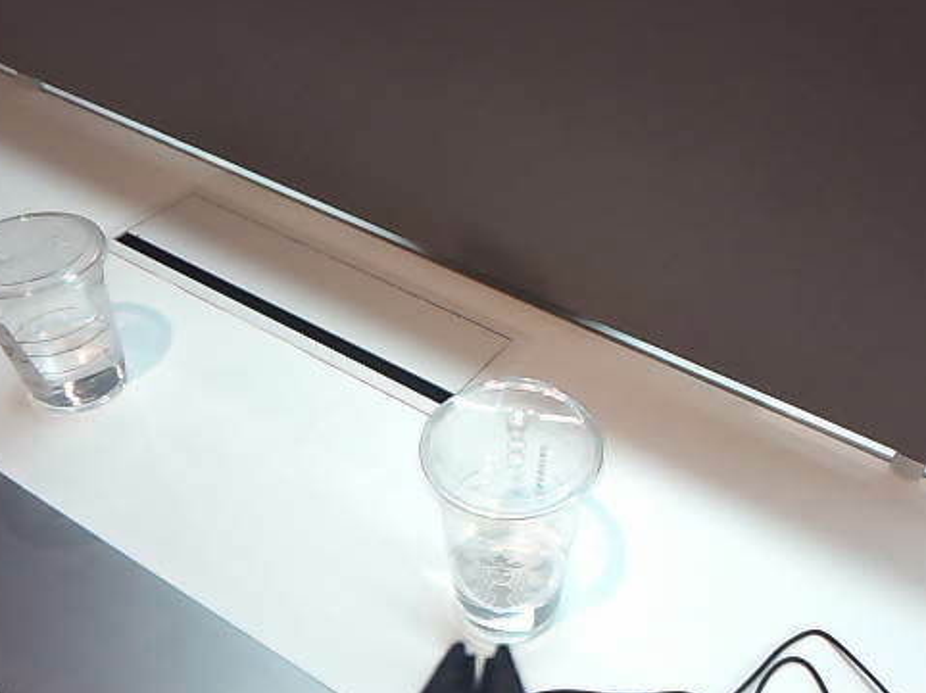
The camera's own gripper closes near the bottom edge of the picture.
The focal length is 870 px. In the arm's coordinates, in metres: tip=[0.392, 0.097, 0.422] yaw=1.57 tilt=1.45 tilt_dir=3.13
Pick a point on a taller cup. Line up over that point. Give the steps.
Taller cup: at (511, 507)
Spot straight below the gripper: below the image
Error right in the image ≈ 0.000 m
Error up in the image ≈ 0.231 m
Image right, in the arm's axes = (cos(yaw), sin(yaw)) = (cos(1.57), sin(1.57)) = (0.001, 1.000)
Image up, in the arm's axes = (-sin(yaw), cos(yaw)) = (-1.000, 0.001)
Move = error right * image right + error up * image up = 0.000 * (0.001, 1.000) + 0.231 * (-1.000, 0.001) = (-0.231, 0.000) m
Target = tip + move = (0.392, 0.097) + (-0.231, 0.000) = (0.161, 0.097) m
Distance to move = sqrt((-0.231)^2 + 0.000^2) = 0.231 m
Lined up before moving (within 0.02 m)? 0.231 >= 0.02, so no
